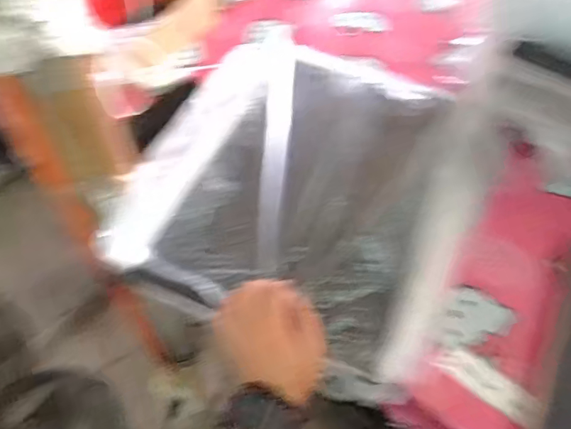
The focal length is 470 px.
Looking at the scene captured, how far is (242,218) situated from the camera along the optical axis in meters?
0.500

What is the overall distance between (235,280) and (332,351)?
11.4 cm

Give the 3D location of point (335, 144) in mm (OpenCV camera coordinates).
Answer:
(61, -84, 563)

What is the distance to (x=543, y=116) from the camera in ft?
1.805

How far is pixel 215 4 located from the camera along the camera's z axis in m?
0.749

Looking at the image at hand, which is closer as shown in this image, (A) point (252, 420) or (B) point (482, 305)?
(A) point (252, 420)

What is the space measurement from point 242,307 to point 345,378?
11.1 centimetres

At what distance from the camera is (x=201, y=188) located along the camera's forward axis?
0.518m

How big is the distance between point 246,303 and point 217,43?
461 mm

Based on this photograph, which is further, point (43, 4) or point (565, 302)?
point (565, 302)

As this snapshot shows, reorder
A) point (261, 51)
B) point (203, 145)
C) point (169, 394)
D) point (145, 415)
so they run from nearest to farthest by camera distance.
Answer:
point (203, 145), point (261, 51), point (169, 394), point (145, 415)

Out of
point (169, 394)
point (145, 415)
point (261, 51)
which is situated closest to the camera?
point (261, 51)

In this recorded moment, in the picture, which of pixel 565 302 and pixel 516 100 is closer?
pixel 565 302

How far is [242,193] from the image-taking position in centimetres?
51.5

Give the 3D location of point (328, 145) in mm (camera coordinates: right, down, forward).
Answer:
(51, -83, 562)

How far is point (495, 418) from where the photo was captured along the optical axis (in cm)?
40.9

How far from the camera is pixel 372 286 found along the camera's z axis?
1.497 feet

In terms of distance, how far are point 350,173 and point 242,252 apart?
15.8cm

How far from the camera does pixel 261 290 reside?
42.6 cm

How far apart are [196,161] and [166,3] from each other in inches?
12.36

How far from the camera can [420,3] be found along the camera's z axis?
826 millimetres

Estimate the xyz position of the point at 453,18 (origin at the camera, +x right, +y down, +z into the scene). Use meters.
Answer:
(0.278, -0.324, 0.758)

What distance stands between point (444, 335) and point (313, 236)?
162 millimetres
